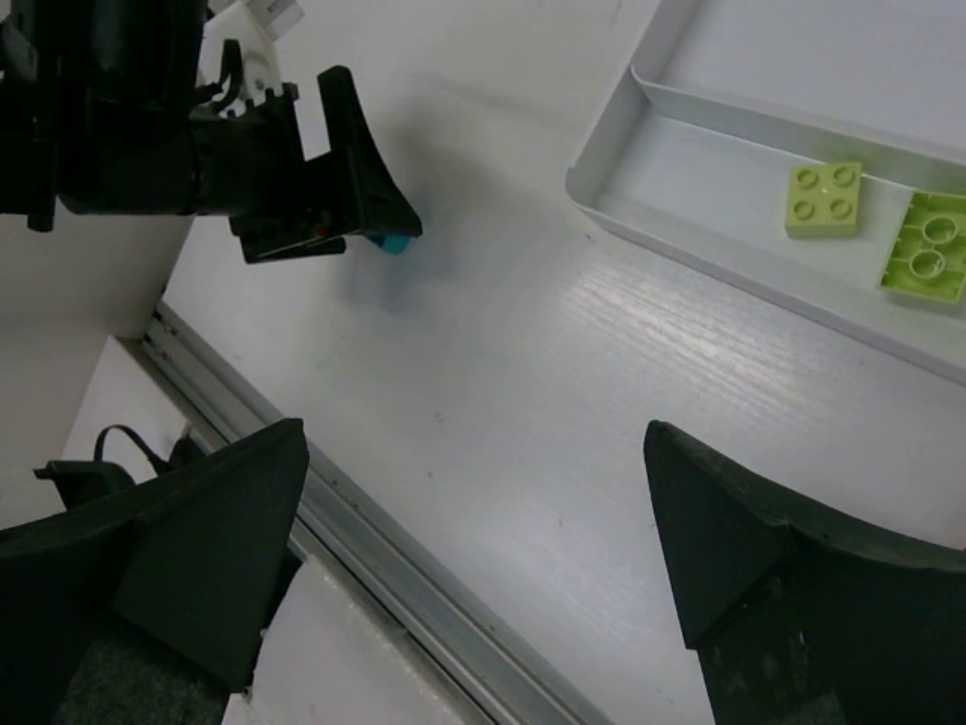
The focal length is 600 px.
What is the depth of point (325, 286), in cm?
49.9
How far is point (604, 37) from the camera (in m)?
0.389
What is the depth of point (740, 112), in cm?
30.6
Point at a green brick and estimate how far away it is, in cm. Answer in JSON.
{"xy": [823, 189], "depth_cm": 28.9}
